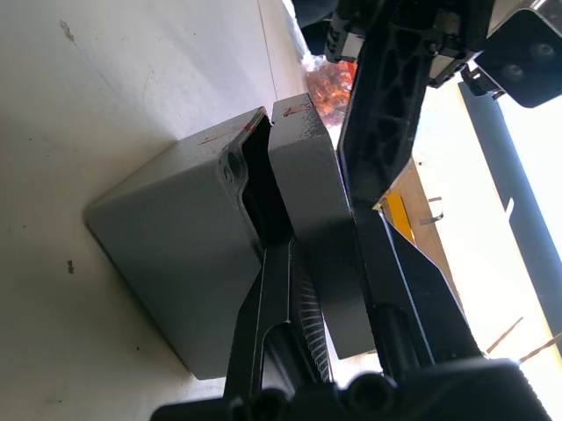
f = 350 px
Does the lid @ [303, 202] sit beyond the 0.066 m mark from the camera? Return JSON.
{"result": true}
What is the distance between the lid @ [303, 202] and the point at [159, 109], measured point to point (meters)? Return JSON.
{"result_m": 0.085}
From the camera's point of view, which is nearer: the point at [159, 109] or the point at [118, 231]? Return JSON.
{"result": "point at [118, 231]"}
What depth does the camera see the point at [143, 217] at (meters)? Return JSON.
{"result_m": 0.086}
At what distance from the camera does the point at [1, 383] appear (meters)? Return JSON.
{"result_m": 0.066}
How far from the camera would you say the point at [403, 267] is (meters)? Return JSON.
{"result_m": 0.067}
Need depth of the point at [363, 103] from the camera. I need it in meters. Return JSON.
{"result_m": 0.109}
